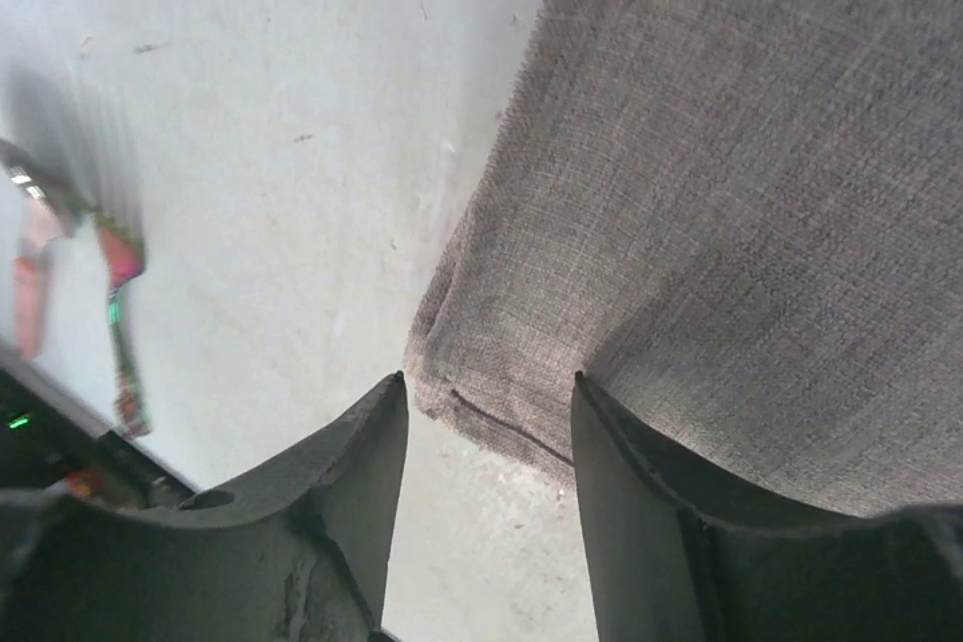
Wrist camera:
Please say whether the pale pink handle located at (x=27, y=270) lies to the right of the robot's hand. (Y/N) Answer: N.
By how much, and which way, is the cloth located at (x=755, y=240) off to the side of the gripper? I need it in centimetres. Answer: Right 5.1 cm.
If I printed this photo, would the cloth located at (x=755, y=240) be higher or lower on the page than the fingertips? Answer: Higher.
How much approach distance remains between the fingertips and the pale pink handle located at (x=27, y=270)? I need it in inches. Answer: 4.2 in.
